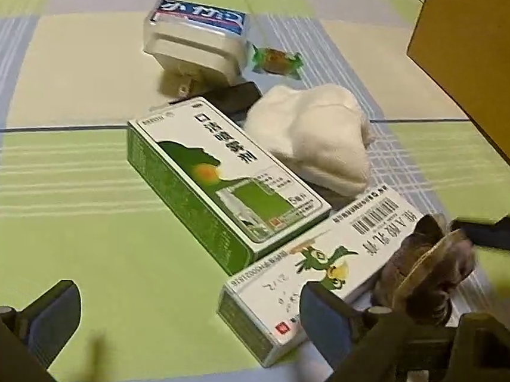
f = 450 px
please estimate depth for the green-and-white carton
approx. 23.1cm
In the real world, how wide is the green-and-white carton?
approx. 6.0cm
